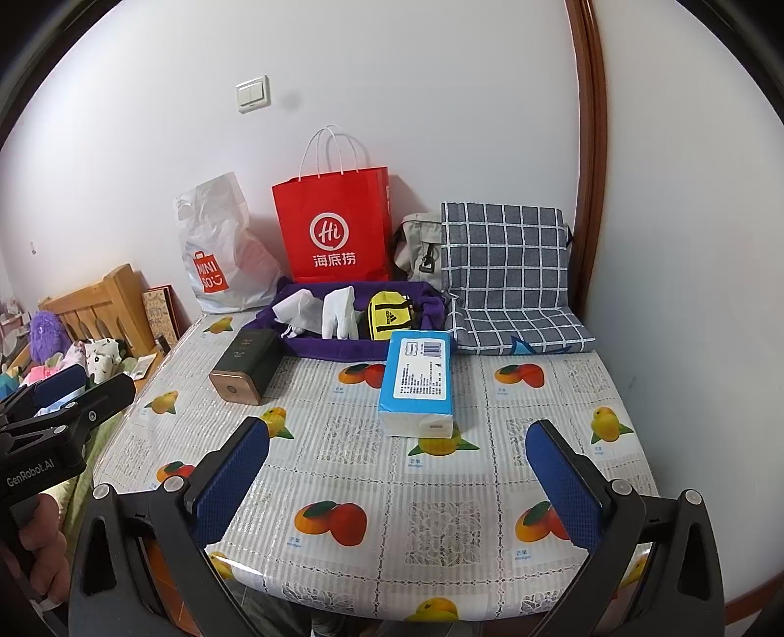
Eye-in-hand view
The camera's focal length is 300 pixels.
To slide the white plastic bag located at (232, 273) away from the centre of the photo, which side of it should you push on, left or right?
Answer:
right
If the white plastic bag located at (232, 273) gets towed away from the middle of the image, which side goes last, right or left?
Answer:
right
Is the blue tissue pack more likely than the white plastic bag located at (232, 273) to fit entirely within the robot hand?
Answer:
yes
